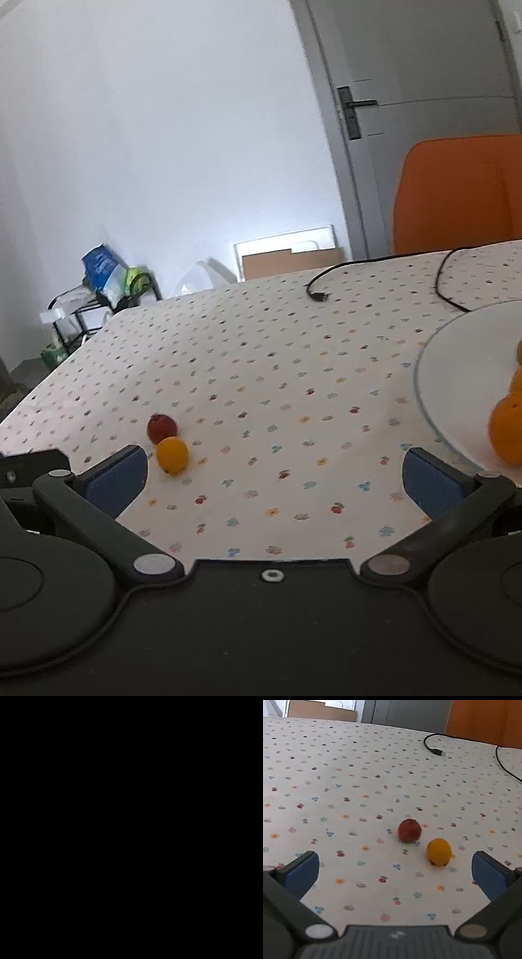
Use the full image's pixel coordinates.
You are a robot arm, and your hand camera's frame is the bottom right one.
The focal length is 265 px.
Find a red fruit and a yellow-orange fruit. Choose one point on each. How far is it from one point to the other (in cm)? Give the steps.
Red fruit: at (408, 830), depth ≈ 26.3 cm
Yellow-orange fruit: at (438, 851), depth ≈ 24.4 cm
Gap in the image plane ≈ 3.3 cm
Depth gap = 26.3 − 24.4 = 1.9 cm
Distance = √(gap in the image plane² + depth gap²) = √(3.3² + 1.9²) = 3.8 cm
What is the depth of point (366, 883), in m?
0.214
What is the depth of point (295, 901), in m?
0.072
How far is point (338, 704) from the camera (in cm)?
163.0
